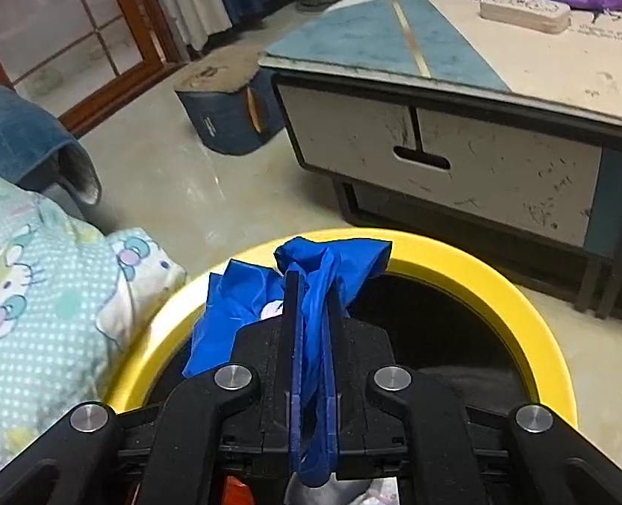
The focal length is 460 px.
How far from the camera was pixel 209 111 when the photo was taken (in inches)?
49.32

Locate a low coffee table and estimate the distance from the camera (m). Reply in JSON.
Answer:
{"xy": [576, 73], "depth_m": 0.500}

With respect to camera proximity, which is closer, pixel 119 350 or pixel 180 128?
pixel 119 350

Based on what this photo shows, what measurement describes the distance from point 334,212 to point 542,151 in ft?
1.960

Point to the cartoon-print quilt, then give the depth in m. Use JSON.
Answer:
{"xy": [16, 304], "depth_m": 0.247}

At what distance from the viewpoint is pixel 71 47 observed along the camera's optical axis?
1.746 metres

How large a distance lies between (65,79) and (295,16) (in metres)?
1.185

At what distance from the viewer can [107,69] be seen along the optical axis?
1.934 metres

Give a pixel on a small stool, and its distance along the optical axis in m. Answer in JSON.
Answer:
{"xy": [228, 103], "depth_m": 1.218}

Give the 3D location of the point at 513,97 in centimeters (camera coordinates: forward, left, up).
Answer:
(50.9, -25.5, 18.6)

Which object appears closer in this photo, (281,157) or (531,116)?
(531,116)

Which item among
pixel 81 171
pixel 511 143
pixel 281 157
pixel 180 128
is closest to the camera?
pixel 511 143

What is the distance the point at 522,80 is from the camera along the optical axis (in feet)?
1.714

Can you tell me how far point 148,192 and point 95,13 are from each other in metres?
1.114

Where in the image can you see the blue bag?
(232, 319)

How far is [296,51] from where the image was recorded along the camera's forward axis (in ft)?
2.480

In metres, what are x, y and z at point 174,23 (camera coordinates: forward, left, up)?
(1.910, 0.658, 1.067)

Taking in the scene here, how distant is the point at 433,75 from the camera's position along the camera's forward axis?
58.4cm

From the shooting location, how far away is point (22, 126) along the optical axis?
34.91 inches

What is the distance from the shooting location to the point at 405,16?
748 mm

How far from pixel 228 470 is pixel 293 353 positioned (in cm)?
2.9
